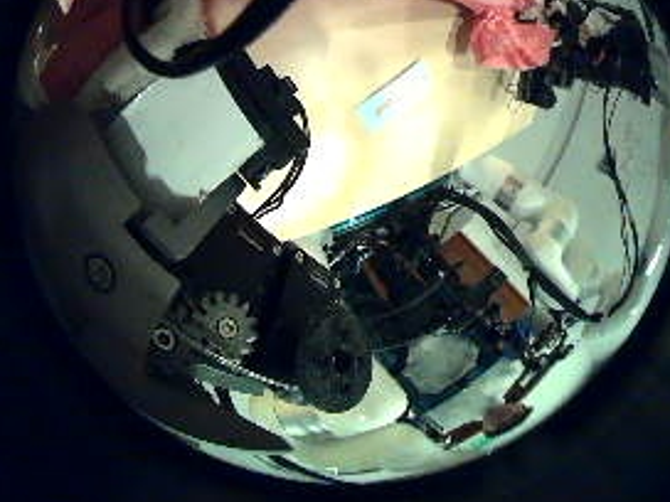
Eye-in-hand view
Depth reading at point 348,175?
About 20.7 centimetres.
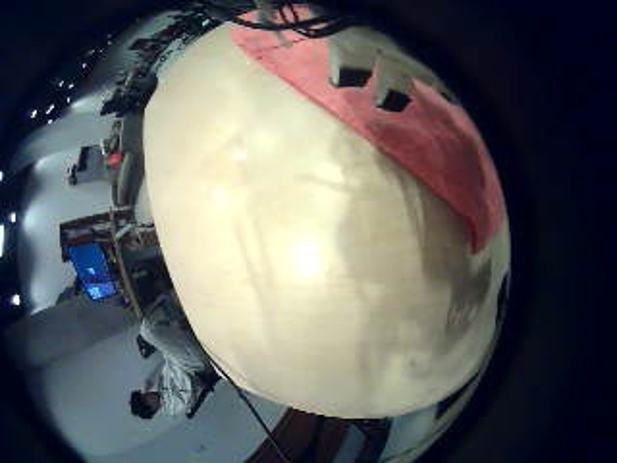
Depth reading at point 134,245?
About 197.2 centimetres.
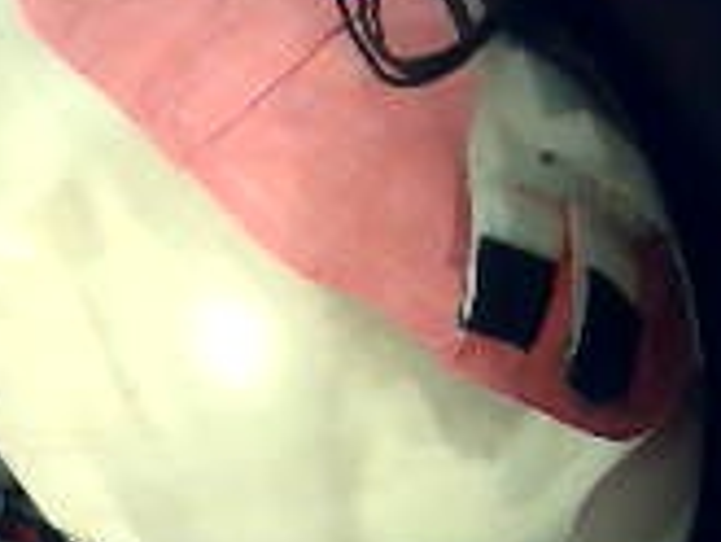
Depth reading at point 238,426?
About 17.2 centimetres.
